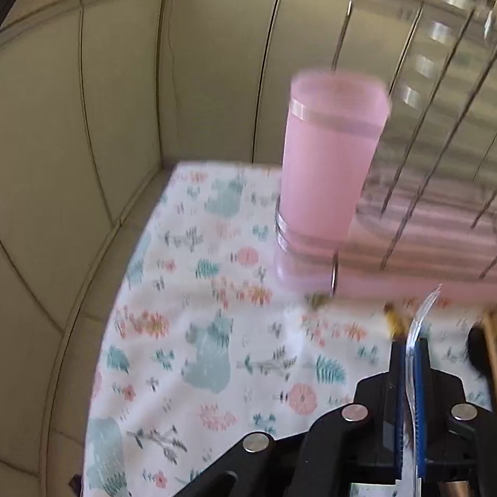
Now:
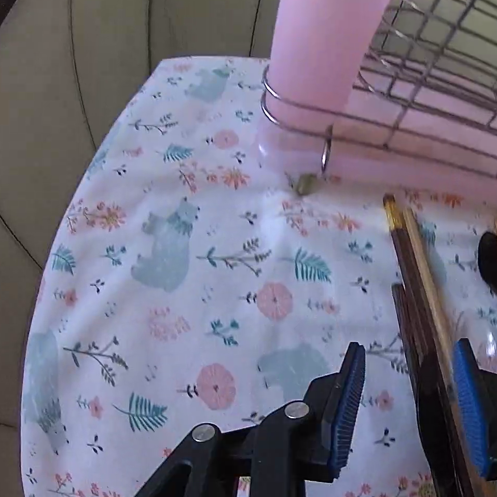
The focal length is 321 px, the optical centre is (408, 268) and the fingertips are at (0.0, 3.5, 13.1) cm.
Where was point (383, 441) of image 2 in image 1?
out of view
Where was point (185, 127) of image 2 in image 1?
[210, 242]
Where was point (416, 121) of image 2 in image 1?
[408, 241]
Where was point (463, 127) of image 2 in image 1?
[449, 235]
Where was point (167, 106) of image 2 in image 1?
[191, 219]
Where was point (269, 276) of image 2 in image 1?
[296, 379]
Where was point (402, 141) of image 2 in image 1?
[397, 259]
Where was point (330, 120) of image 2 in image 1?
[335, 247]
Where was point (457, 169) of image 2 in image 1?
[445, 277]
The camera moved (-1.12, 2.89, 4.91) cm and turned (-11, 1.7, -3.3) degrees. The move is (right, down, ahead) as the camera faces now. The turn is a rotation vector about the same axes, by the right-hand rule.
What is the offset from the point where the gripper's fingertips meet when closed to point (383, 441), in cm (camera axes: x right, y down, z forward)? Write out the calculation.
In image 1: out of view, so can't triangulate
Depth by eye ≈ 14.9 cm
Right of the camera ≈ -1.3 cm
Down from the camera ≈ 9.0 cm
Offset = (right, down, depth) − fingertips = (-1.3, 9.0, 14.9) − (0.0, 3.5, 13.1) = (-1.3, 5.5, 1.8) cm
Is that point where the fingertips would close? no
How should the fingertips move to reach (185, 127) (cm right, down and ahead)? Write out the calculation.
In image 1: (210, 242)
Lens distortion: too large to triangulate
Depth by eye ≈ 18.5 cm
Right of the camera ≈ -17.2 cm
Down from the camera ≈ -10.9 cm
Offset = (right, down, depth) − fingertips = (-17.2, -10.9, 18.5) − (0.0, 3.5, 13.1) = (-17.2, -14.4, 5.4) cm
Is that point where the fingertips would close? no
